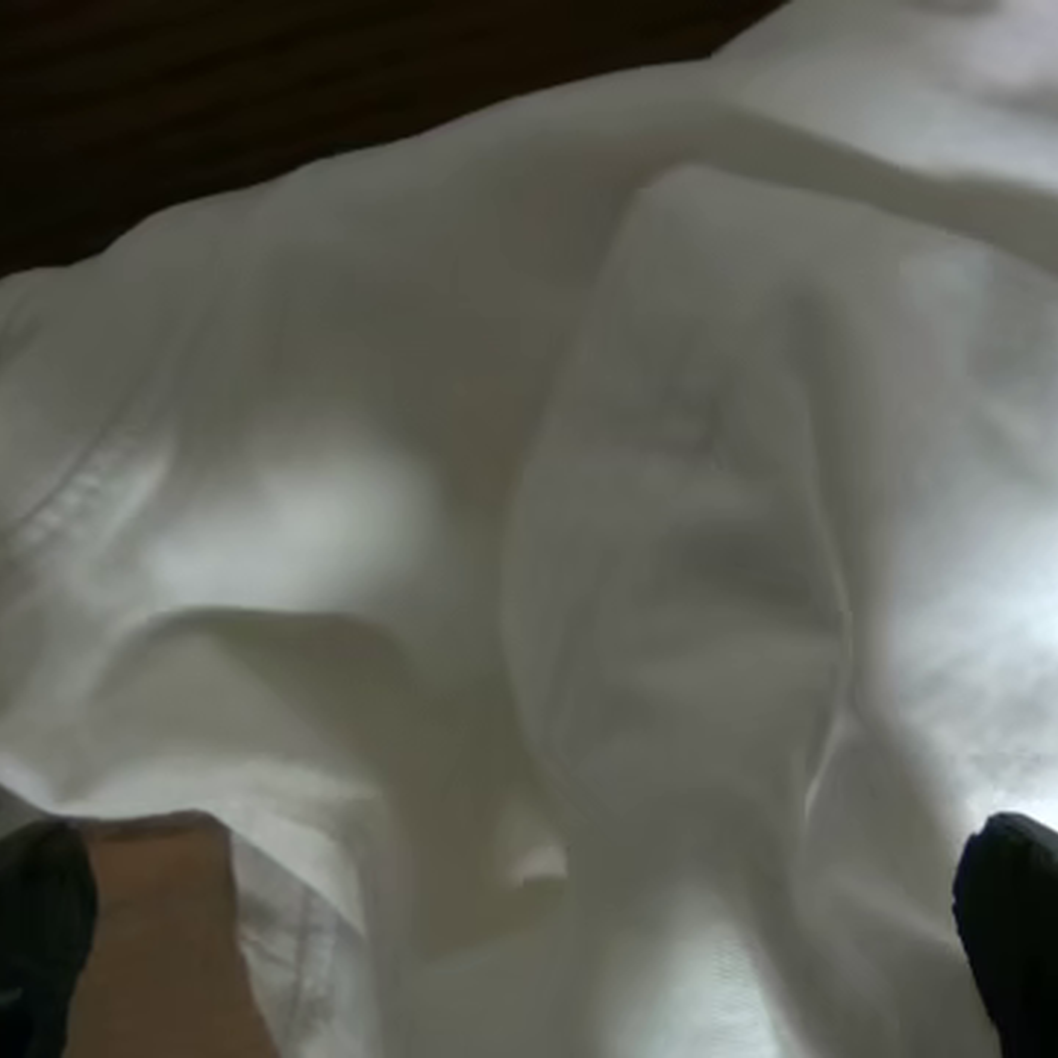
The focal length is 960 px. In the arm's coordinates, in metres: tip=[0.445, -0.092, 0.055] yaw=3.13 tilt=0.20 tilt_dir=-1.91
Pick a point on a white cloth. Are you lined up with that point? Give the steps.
White cloth: pixel (650, 495)
Spot straight below the gripper: (504, 667)
Offset right in the picture ≈ 0.021 m
Offset up in the picture ≈ 0.026 m
Picture right, in the arm's axes = (cos(yaw), sin(yaw)) = (cos(3.13), sin(3.13)) = (-1.000, 0.012)
Picture up, in the arm's axes = (-sin(yaw), cos(yaw)) = (-0.012, -1.000)
Move = offset right * picture right + offset up * picture up = 0.021 * (-1.000, 0.012) + 0.026 * (-0.012, -1.000) = (-0.021, -0.026) m
Target = tip + move = (0.445, -0.092) + (-0.021, -0.026) = (0.424, -0.118) m
Distance to move = sqrt((-0.021)^2 + (-0.026)^2) = 0.033 m
Lined up (within 0.02 m)? 0.033 >= 0.02, so no
